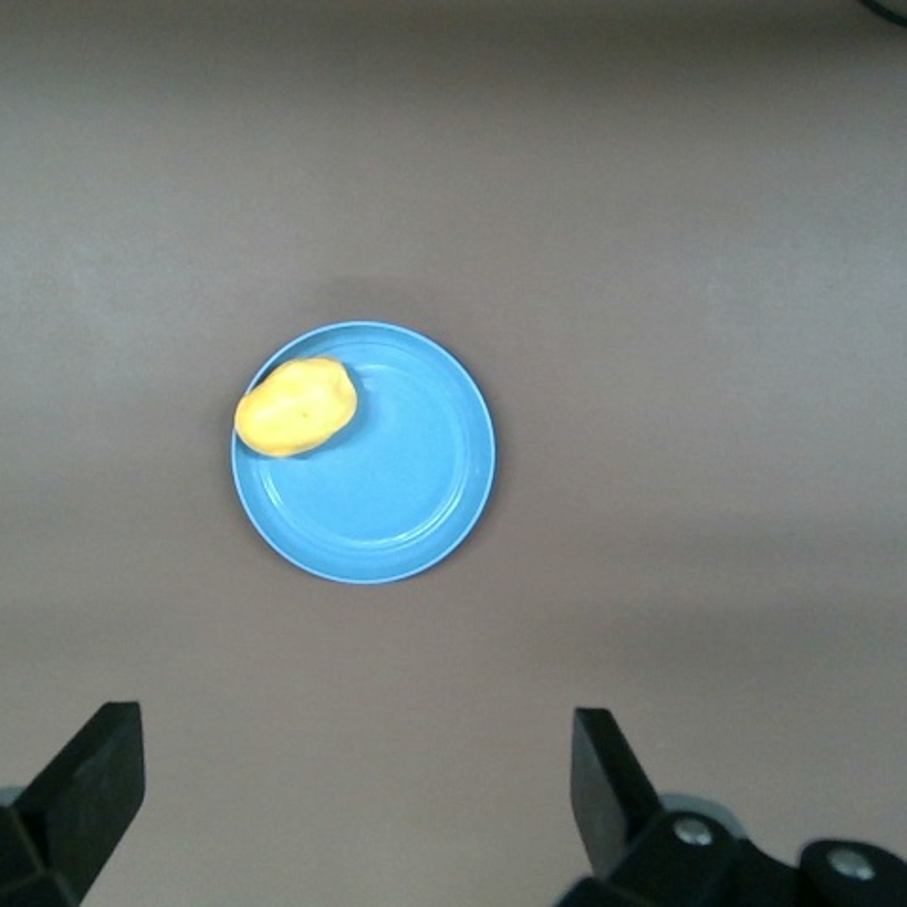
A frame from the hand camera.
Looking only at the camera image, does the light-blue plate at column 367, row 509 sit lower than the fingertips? no
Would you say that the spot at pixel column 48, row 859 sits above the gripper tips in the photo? no
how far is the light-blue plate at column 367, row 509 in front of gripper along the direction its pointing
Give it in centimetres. about 41.3 centimetres
